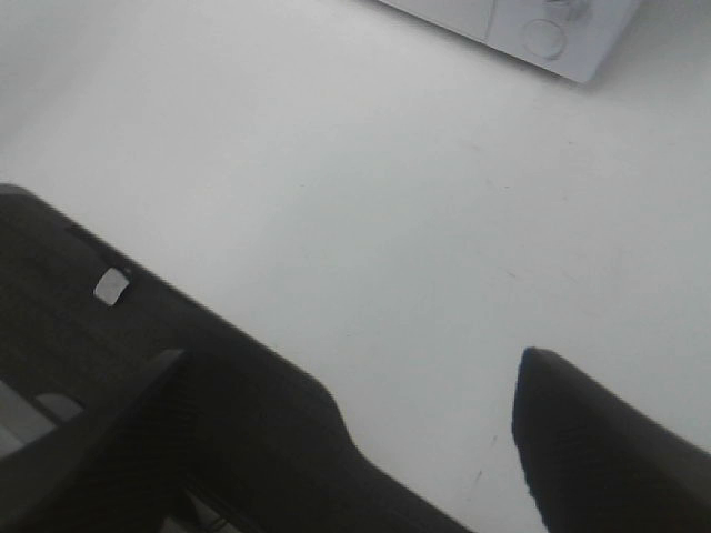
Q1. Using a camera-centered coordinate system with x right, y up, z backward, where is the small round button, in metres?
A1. (0.152, 0.165, -0.447)

